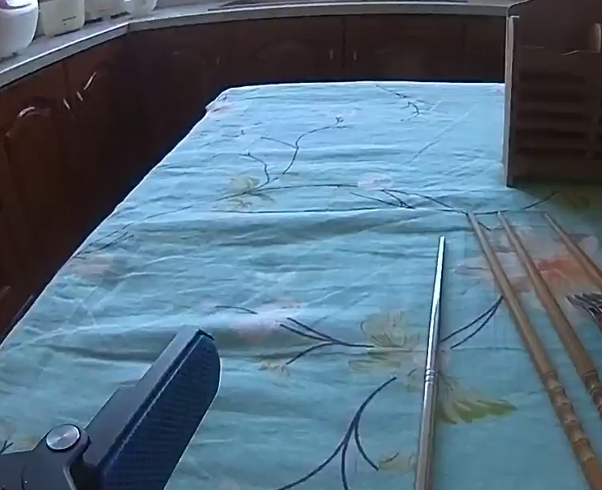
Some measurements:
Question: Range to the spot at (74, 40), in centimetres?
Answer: 123.3

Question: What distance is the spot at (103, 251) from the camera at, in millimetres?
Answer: 363

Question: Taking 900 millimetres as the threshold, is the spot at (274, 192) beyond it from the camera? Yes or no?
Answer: No.

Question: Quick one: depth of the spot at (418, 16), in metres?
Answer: 1.388

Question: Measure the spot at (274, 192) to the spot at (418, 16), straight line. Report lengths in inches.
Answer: 47.8

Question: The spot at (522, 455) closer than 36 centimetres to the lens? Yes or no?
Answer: Yes.

